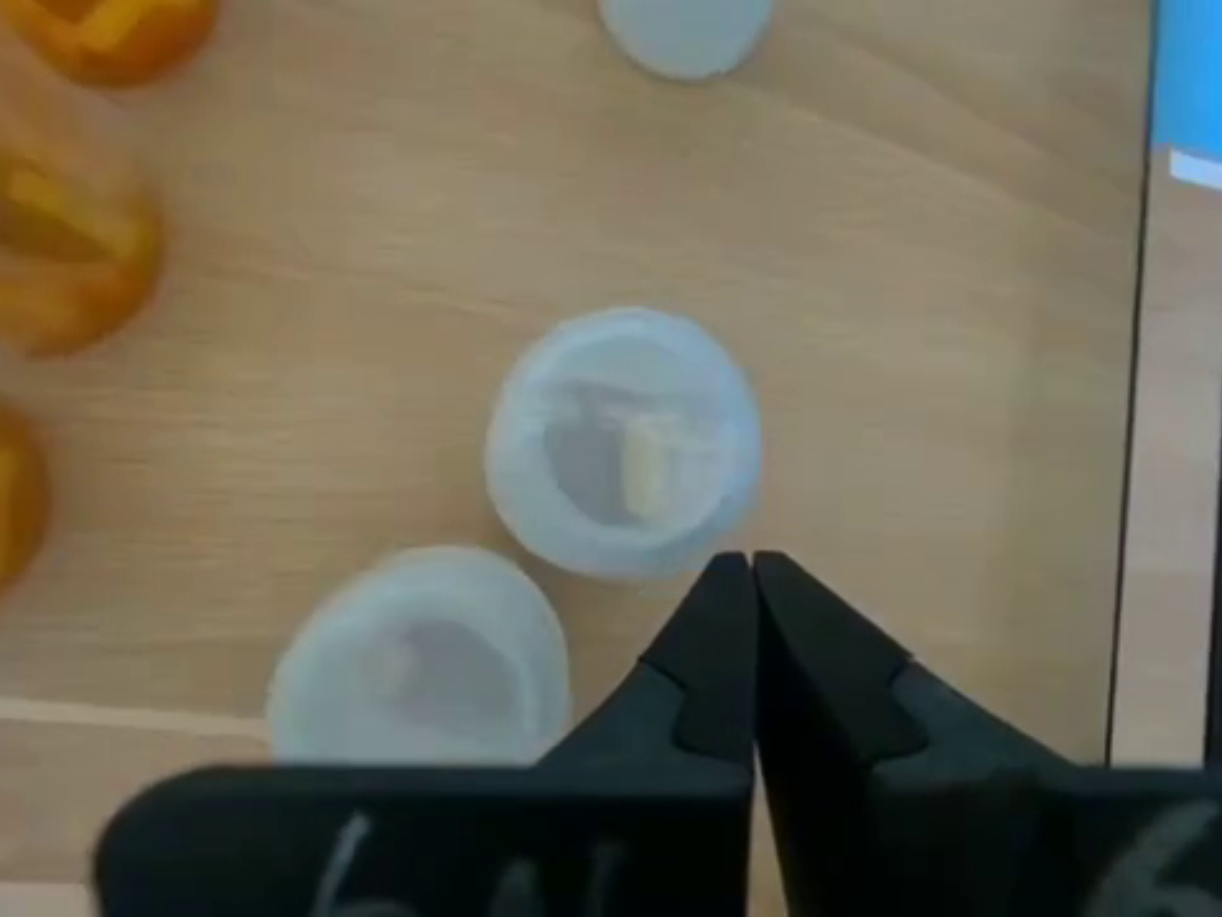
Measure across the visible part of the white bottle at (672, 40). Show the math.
True span ≈ 2.7 cm
Opposite edges: (614, 40), (757, 40)
Apparent span = 757 − 614 = 143 px
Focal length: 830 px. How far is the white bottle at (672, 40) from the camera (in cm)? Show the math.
Distance = focal length × true span / apparent span = 830 × 2.7 / 143 = 15.7 cm
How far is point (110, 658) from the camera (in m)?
0.133
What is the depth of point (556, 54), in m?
0.155
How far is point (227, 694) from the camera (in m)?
0.136
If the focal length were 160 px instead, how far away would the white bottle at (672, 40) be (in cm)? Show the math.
Distance = focal length × true span / apparent span = 160 × 2.7 / 143 = 3.0 cm
